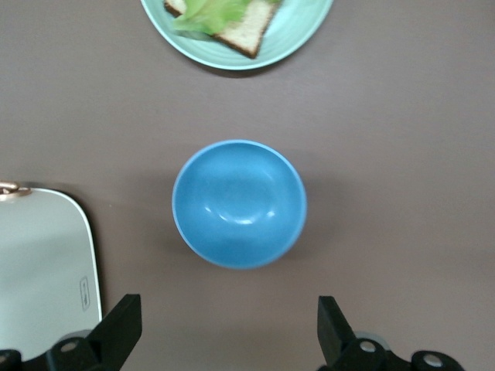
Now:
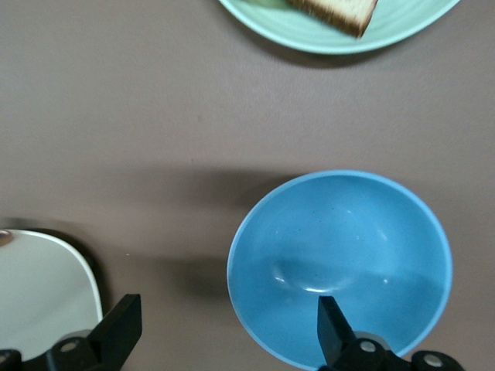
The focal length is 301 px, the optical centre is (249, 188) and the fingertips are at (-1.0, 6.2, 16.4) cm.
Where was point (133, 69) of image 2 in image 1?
[111, 77]
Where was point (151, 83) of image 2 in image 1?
[124, 87]
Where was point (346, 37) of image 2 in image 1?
[247, 58]
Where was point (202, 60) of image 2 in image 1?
[157, 72]
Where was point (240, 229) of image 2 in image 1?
[180, 176]
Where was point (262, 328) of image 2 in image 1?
[199, 244]
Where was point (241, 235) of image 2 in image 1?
[181, 180]
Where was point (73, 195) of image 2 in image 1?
[71, 164]
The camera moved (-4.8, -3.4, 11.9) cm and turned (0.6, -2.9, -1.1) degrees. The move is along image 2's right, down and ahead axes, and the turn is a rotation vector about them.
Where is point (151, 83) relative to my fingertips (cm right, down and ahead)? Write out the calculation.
Same point in image 1: (124, 87)
Lens distortion: small
With the camera's turn undone = (124, 87) rotated by (-0.6, 2.9, 1.1) degrees = (144, 90)
Disparity in x = 144 - 151 = -7 px, too small to triangulate
Depth by eye ≈ 22.2 cm
Right of the camera = (x - centre x) × depth / focal length = (151 - 249) × 22.2 / 301 = -7.2 cm
Down from the camera = (y - centre y) × depth / focal length = (83 - 188) × 22.2 / 301 = -7.7 cm
Offset = (right, down, depth) - fingertips = (-7.2, -7.7, 22.2) - (-1.0, 6.2, 16.4) = (-6.2, -13.9, 5.8) cm
Would closing now pinch that exact spot? no
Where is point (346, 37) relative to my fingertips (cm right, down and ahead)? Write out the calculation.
Same point in image 1: (247, 58)
Lens distortion: small
With the camera's turn undone = (247, 58) rotated by (-0.6, 2.9, 1.1) degrees = (265, 62)
Disparity in x = 265 - 346 = -81 px
Pixels from centre = 265 - 249 = 16 px
Depth = (focal length × move right - pixels from centre × move ahead) / disparity = (301 × (-4.8) - 16 × 11.9) / (-81) = (-1444.8 - 190.4) / (-81) = -1635.2 / (-81) = 20.2 cm
Right of the camera = (x - centre x) × depth / focal length = (346 - 249) × 20.2 / 301 = 6.5 cm
Down from the camera = (y - centre y) × depth / focal length = (37 - 188) × 20.2 / 301 = -10.1 cm
Offset = (right, down, depth) - fingertips = (6.5, -10.1, 20.2) - (-1.0, 6.2, 16.4) = (7.5, -16.3, 3.8) cm
Would closing now pinch that exact spot? no
